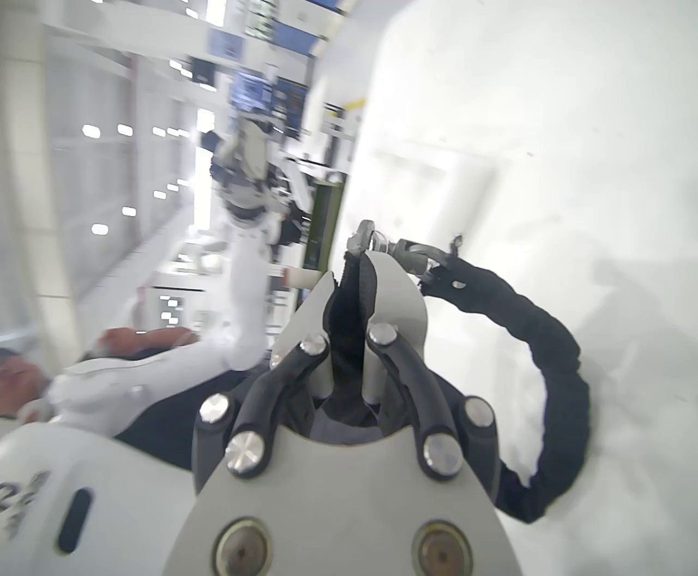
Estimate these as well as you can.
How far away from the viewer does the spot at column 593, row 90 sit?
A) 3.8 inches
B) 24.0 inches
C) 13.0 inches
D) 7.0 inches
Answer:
D)
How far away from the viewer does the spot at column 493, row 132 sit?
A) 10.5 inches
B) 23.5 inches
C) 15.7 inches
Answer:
A)
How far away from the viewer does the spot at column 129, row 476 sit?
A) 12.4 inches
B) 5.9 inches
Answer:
A)
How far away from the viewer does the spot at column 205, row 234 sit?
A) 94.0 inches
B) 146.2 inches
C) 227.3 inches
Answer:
C)
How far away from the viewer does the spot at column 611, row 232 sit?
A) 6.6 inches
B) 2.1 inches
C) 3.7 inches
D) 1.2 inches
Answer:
A)
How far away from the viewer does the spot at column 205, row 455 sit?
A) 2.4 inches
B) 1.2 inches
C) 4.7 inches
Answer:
A)
